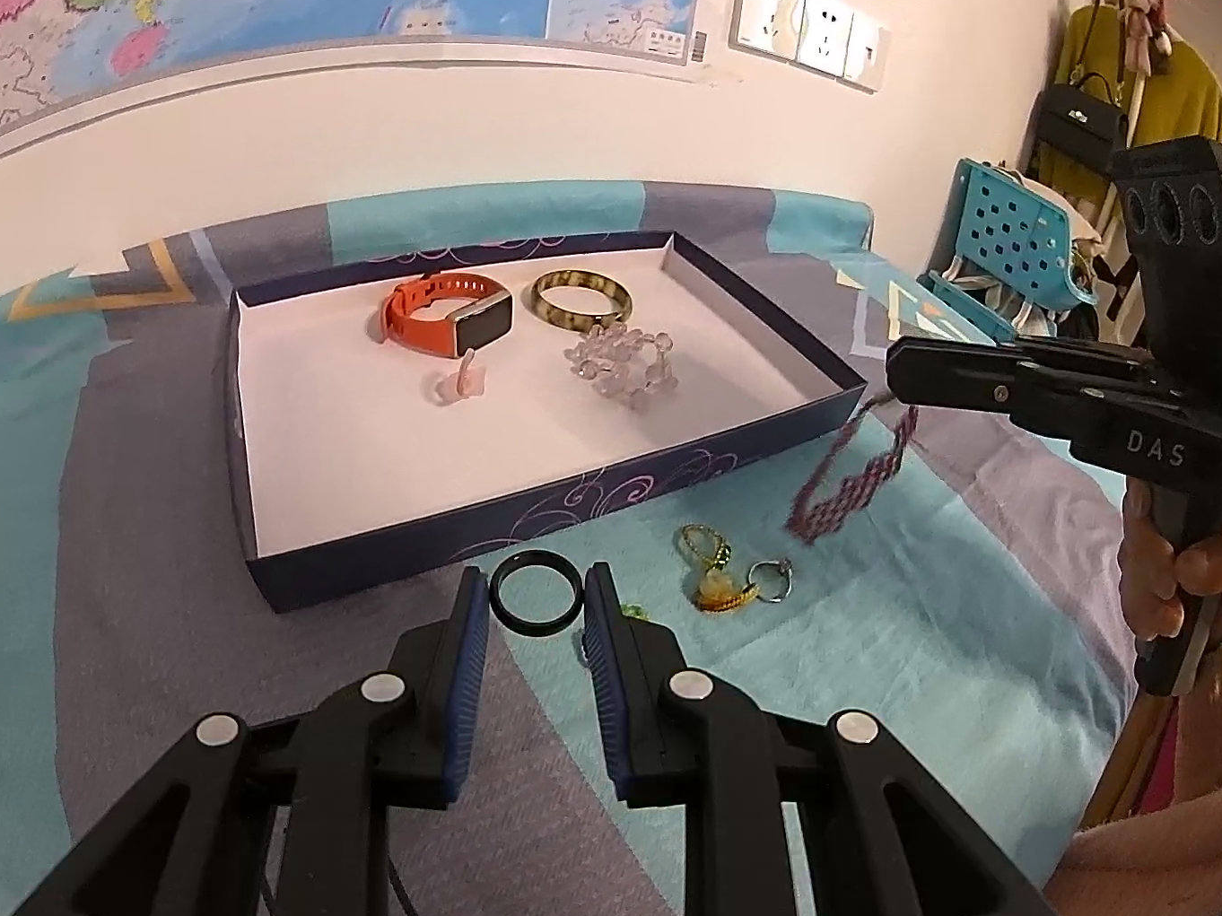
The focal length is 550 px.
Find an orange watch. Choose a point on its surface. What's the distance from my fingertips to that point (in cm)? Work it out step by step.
Where the fingertips would meet: at (531, 585), depth ~ 13.1 cm
Orange watch: at (484, 319), depth ~ 27.6 cm
Ahead = object depth - fingertip depth = 27.6 - 13.1 = 14.5 cm
Right of the fingertips ~ -2.4 cm
Down from the fingertips ~ -9.7 cm
Straight-line distance = sqrt(ahead**2 + right**2 + down**2) = sqrt(14.5**2 + (-2.4)**2 + (-9.7)**2) = 17.6 cm
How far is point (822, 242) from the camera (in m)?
0.54
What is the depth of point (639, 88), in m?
0.37
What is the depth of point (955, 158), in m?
0.60
